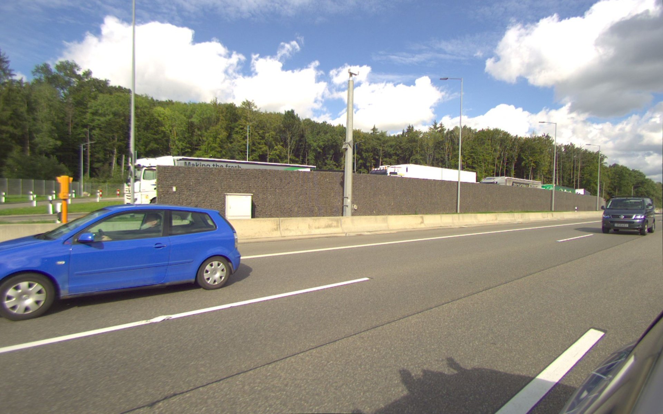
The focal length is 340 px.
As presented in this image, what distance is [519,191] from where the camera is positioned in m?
40.0

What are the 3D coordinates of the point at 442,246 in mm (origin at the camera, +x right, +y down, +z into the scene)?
(4042, 1465, 11966)

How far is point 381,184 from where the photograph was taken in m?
24.3

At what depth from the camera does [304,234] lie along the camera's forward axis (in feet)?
48.7

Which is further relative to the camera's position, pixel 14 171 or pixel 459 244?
pixel 14 171

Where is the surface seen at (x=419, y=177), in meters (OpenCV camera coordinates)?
(7.38, -1.95, 27.29)

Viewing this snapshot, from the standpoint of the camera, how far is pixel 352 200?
19.2m

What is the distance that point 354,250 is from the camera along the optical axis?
35.6 ft

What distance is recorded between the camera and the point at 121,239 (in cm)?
500

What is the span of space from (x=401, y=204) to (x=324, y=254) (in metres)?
16.8

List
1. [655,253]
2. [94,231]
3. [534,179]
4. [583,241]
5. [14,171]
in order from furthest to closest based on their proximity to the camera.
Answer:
[14,171] > [534,179] > [583,241] > [655,253] > [94,231]

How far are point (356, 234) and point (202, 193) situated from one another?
805cm

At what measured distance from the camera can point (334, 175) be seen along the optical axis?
70.4 feet

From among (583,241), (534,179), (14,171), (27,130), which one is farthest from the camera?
(27,130)

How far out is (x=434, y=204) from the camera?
28.7 metres

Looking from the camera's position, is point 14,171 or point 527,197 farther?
point 14,171

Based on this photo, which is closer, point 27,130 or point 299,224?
point 299,224

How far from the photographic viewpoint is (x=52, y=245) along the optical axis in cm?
476

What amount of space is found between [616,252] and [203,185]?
55.7 feet

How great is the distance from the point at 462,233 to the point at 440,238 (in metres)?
3.28

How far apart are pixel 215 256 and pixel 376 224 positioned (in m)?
13.2

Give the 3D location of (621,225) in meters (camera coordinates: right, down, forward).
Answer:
(15.90, 1.15, 18.53)

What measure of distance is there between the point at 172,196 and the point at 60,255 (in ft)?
42.6
